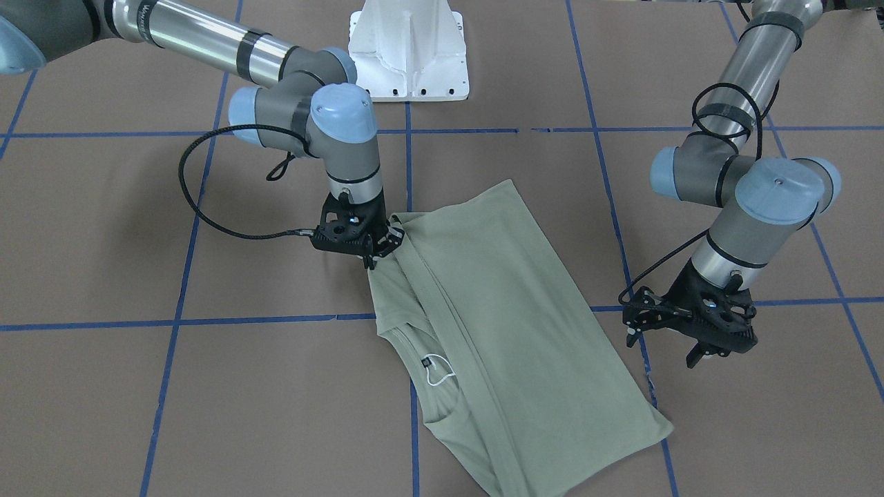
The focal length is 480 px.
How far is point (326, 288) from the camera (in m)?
0.848
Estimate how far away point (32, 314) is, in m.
0.810
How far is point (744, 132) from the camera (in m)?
0.676
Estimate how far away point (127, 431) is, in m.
0.734
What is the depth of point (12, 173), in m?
0.917
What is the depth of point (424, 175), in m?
0.961
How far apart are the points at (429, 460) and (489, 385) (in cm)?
14.7
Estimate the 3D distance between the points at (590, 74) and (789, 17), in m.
0.430
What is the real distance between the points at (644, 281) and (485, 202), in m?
0.328
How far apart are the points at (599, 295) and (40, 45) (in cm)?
92.5
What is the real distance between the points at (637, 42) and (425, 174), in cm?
63.3
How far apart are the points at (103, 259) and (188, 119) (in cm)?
32.6
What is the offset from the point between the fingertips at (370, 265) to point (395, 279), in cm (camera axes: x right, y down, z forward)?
4.3, 2.6, 1.0
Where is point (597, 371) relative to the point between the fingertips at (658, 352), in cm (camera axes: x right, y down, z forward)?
-7.2, 4.5, 6.6
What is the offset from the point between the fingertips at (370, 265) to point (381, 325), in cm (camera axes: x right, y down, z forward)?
2.4, 10.1, -3.4
